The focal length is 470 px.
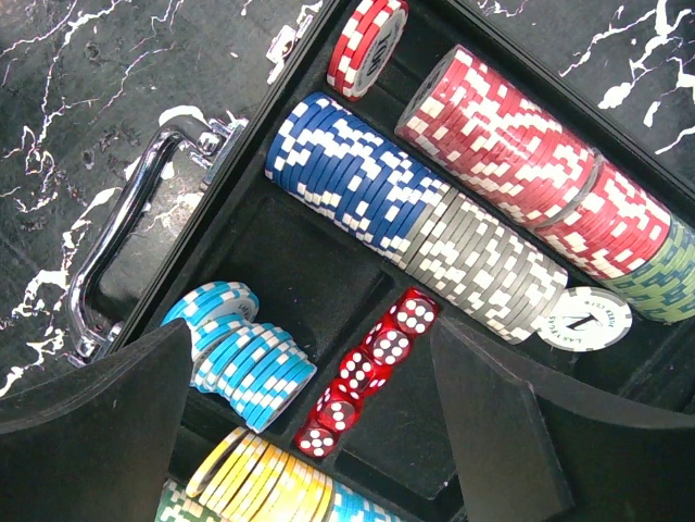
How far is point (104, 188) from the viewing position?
0.698 ft

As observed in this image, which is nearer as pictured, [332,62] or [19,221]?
[332,62]

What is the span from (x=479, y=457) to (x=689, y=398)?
0.160 m

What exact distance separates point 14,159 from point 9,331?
0.283 ft

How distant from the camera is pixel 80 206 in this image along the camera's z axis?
214 mm

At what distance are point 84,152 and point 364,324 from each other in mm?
151

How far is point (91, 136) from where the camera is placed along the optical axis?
20.7 centimetres

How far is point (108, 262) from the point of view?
8.62 inches

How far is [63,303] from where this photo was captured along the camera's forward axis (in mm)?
224

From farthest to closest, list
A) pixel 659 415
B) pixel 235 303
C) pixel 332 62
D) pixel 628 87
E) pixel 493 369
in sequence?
1. pixel 628 87
2. pixel 235 303
3. pixel 332 62
4. pixel 493 369
5. pixel 659 415

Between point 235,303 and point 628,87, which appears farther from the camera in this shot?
point 628,87

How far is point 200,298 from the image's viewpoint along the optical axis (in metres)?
0.190

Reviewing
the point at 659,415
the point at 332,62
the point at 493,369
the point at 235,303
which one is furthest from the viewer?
the point at 235,303

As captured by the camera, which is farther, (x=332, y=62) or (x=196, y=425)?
(x=196, y=425)

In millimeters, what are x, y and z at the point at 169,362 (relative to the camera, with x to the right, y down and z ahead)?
(-48, 27, 123)

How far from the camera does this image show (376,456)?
0.250m

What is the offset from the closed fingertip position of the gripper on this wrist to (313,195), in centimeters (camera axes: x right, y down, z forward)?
(-0.2, -4.6, 3.2)

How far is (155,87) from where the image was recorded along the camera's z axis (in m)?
0.204

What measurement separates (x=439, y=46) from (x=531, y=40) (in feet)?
0.168

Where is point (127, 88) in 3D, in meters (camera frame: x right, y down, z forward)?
(-0.098, -0.077, 0.203)

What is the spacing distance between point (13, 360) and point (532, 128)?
0.866 ft

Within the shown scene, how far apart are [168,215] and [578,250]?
0.588 feet

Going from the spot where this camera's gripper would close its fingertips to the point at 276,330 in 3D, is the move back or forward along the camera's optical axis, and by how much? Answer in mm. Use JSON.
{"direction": "forward", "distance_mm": 59}

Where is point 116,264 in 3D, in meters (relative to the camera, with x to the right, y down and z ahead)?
(-0.112, 0.002, 0.221)

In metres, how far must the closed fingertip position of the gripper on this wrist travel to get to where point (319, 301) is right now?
0.077

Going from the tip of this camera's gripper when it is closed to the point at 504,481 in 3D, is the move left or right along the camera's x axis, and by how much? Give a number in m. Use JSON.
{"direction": "right", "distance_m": 0.042}

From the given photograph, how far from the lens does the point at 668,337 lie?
0.208 m
